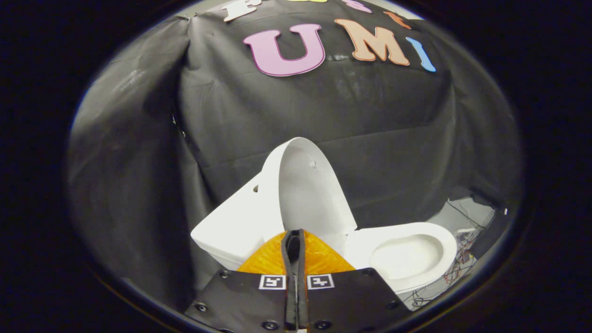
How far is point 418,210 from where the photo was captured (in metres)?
0.714

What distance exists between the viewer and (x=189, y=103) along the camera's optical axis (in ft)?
1.536

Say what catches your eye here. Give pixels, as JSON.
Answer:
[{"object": "toilet", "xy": [324, 223]}]

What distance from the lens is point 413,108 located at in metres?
0.519

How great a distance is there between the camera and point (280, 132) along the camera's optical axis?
0.548 metres

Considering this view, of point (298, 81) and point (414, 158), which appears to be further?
point (414, 158)

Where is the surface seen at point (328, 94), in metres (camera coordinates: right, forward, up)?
(0.117, 0.506, 0.304)

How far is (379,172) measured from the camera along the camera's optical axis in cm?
62.1

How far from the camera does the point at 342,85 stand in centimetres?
49.1

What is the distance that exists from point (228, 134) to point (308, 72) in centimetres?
39.4

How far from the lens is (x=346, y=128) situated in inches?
21.81

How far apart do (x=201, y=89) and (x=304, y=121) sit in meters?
0.448

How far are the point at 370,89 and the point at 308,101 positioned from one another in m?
0.263

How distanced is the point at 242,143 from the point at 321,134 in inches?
11.53

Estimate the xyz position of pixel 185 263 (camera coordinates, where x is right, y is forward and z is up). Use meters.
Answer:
(-0.351, 0.293, -0.344)

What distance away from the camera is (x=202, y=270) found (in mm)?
321

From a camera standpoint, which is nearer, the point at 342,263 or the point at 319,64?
the point at 342,263

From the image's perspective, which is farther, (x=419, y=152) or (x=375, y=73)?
(x=419, y=152)
